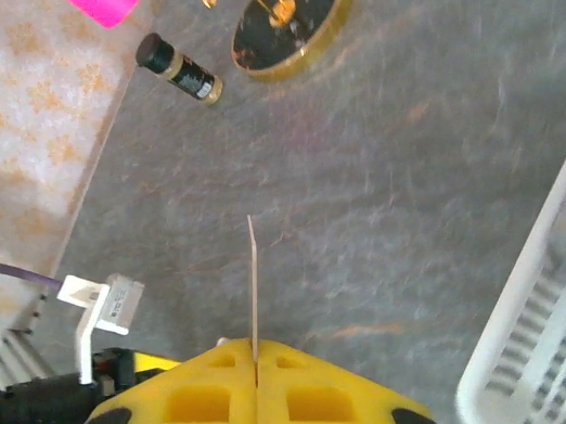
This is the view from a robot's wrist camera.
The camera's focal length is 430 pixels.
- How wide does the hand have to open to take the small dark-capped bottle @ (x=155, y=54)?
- The true width of the small dark-capped bottle @ (x=155, y=54) is 1.4 inches.
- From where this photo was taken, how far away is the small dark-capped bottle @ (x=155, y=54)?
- The range from the camera to the small dark-capped bottle @ (x=155, y=54) is 18.2 inches.
